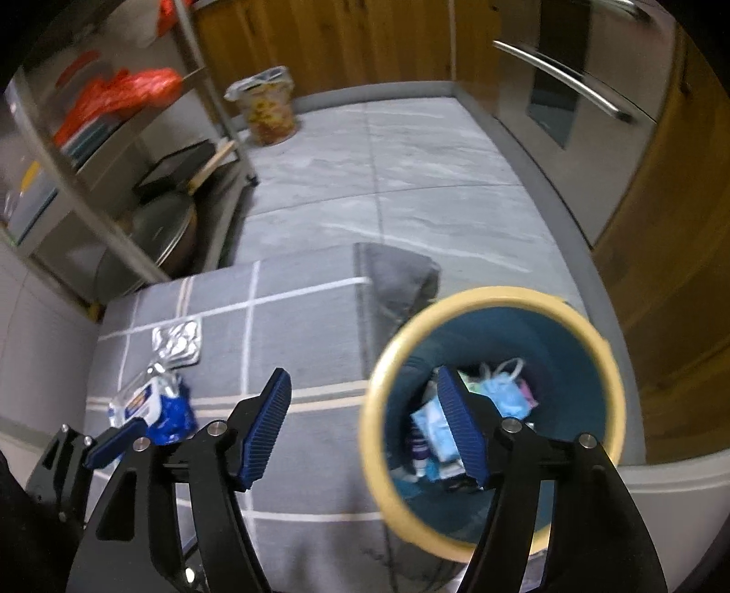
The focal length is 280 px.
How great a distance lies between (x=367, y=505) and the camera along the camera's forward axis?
0.663 feet

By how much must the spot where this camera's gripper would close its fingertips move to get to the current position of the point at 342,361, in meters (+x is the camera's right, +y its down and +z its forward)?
(-0.024, 0.023, 0.144)

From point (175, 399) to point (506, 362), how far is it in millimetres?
420

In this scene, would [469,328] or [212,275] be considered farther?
[212,275]

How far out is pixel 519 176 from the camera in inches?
27.80

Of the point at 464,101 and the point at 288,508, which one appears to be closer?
the point at 288,508

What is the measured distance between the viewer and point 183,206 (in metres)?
0.492

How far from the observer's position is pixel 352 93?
3.450 ft

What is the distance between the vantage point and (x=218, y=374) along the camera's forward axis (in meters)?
0.287

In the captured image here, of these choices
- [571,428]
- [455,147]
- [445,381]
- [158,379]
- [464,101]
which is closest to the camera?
[445,381]

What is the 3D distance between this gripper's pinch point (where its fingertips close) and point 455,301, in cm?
15.4

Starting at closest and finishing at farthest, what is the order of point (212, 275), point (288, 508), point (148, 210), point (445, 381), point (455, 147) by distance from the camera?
point (445, 381), point (288, 508), point (212, 275), point (148, 210), point (455, 147)

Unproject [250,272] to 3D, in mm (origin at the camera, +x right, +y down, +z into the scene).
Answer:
(-152, -39, 349)

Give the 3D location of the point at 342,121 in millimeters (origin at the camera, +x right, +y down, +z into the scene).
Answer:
(-99, -763, 1014)

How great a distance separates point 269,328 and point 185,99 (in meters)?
1.294

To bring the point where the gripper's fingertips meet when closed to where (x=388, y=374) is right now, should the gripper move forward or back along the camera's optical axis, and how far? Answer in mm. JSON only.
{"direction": "forward", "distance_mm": 102}

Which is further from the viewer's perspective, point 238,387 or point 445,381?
point 238,387

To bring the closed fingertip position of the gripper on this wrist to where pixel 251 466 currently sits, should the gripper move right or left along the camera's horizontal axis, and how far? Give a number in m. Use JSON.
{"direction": "left", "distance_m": 0.034}

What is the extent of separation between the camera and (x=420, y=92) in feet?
3.440

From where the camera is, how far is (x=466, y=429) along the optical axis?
83mm

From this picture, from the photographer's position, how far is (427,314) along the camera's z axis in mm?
251

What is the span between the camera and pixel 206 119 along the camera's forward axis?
101.9 cm

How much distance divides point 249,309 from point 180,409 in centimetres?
15.0

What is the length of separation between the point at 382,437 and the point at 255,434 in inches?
6.23

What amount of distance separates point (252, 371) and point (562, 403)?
0.369m

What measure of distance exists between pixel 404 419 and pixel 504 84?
0.925 m

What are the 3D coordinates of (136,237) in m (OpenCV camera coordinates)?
(-0.506, -0.141, 0.455)
